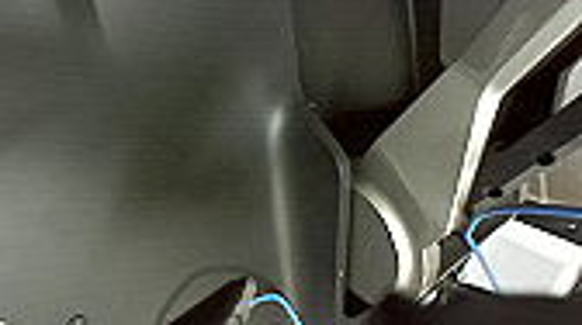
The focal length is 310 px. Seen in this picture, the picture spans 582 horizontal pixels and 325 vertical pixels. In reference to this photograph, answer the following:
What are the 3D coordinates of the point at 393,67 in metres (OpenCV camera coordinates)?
(0.116, -0.113, 0.339)

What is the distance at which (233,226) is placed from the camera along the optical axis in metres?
0.225

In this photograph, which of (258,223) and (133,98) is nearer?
(133,98)

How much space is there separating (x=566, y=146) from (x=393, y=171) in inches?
3.51

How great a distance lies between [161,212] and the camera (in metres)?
0.194

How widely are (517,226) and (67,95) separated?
3.404ft

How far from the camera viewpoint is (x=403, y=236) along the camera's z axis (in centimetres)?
21.1

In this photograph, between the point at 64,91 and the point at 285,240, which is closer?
the point at 64,91

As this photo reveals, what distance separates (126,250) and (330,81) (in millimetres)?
216

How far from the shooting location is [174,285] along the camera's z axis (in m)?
0.208

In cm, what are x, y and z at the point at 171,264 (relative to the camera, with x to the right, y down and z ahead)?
(-7.6, 6.2, 20.4)

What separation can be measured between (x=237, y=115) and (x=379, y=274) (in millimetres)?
158

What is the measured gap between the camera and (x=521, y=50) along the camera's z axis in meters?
0.150

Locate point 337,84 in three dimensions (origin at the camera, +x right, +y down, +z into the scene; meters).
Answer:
(0.048, -0.082, 0.296)

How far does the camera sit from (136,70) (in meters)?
0.171

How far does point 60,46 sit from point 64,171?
0.062 m

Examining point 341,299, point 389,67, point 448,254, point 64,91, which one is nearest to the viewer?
point 64,91

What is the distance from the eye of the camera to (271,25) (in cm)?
21.3

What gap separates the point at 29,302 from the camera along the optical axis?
162 millimetres

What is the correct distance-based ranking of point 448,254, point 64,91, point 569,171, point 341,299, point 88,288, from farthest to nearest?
point 569,171 > point 341,299 > point 448,254 > point 88,288 > point 64,91

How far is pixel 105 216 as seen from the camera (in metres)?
0.176

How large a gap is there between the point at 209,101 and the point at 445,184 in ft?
0.508
